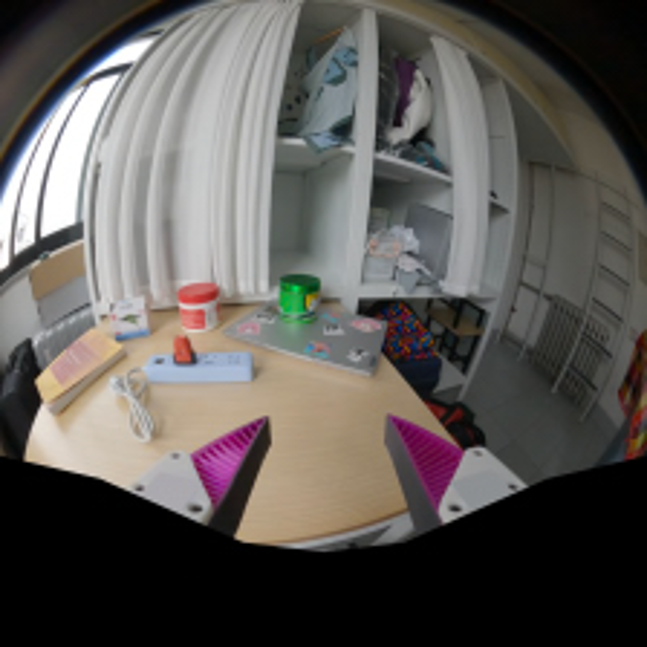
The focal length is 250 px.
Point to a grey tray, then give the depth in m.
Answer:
(348, 345), 0.477 m

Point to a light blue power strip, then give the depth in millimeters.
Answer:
(200, 368), 351 millimeters

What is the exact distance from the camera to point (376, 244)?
2.373 ft

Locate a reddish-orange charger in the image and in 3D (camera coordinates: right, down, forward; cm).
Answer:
(186,348), at (-20.6, 3.8, 33.7)

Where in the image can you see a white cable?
(134, 405)

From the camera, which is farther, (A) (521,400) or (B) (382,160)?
(A) (521,400)

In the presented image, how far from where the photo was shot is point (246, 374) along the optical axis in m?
0.372

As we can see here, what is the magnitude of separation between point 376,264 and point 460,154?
0.474 metres

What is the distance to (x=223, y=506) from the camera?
0.067 meters

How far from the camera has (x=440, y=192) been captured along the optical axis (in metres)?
0.795

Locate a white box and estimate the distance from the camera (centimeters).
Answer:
(122, 316), 42.4 centimeters

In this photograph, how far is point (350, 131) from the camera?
592 millimetres

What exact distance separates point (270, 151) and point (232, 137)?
9.9 cm

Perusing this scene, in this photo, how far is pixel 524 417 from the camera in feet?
3.967

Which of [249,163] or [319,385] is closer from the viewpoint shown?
[319,385]

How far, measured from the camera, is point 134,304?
0.436 m

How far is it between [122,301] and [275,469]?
47.6 cm

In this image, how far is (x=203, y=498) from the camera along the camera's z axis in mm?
64

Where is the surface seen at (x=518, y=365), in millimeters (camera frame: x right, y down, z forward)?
(1805, 395, 1794)

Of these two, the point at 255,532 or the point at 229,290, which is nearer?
the point at 255,532

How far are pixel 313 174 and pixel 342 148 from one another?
457 millimetres

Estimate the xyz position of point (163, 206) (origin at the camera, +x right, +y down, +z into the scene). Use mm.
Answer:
(-385, -279, 464)

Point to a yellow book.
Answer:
(79,365)
